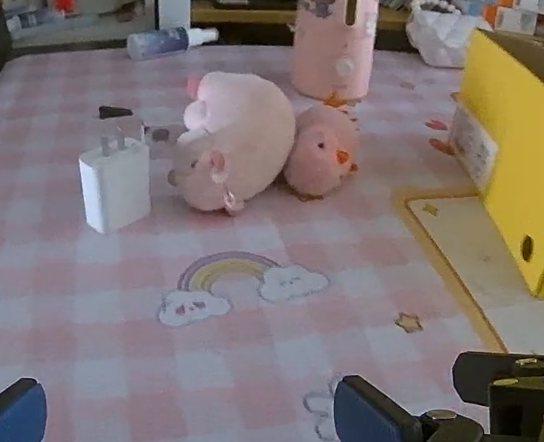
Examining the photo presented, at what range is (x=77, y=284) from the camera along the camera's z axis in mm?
321

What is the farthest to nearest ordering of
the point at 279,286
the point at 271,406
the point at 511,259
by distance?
the point at 511,259
the point at 279,286
the point at 271,406

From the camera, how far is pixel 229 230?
38.1 cm

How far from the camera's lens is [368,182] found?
1.481ft

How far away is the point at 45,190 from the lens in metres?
0.402

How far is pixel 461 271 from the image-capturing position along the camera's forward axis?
36.7cm

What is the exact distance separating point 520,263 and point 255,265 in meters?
0.189

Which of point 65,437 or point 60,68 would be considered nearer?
point 65,437

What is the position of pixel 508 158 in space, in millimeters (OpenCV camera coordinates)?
(180, -48, 397)

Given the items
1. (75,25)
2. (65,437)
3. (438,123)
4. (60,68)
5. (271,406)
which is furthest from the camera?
(75,25)

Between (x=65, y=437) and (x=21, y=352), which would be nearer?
(x=65, y=437)

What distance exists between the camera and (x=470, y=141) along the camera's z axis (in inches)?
18.57

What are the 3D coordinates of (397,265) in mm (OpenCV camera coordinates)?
(83, 29, 366)

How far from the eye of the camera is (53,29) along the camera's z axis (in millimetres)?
734

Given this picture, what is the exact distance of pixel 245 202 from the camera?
0.397 m

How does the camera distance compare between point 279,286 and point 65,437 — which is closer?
point 65,437

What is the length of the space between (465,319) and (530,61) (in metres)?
0.279

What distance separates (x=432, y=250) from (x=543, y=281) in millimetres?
82

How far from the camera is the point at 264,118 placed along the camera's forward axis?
1.275 ft

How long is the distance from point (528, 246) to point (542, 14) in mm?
661

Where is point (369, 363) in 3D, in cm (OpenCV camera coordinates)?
(5.4, 7.6, 29.4)

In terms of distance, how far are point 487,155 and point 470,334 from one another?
0.179m

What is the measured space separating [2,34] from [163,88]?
0.854 feet
